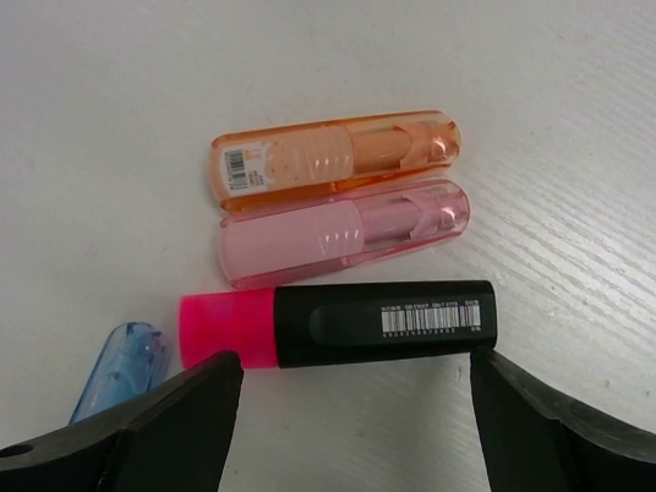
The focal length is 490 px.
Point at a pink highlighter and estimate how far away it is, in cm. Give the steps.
Position in the image: (275, 246)
Edge pixels: (219, 257), (468, 206)
Apparent size = sqrt((468 - 219)**2 + (257 - 206)**2) = 254 px
Actual size ~ 8.6 cm
Depth = focal length * actual size / apparent size = 490 * 8.6 / 254 = 16.6 cm
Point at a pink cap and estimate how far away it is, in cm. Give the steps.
Position in the image: (235, 322)
Edge pixels: (181, 331), (274, 328)
Apparent size = sqrt((274 - 181)**2 + (331 - 328)**2) = 93 px
Actual size ~ 3.1 cm
Depth = focal length * actual size / apparent size = 490 * 3.1 / 93 = 16.3 cm
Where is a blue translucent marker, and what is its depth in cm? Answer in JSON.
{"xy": [131, 365], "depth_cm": 16.5}
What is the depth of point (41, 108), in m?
0.177
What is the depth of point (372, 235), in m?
0.161
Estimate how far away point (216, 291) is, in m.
0.174
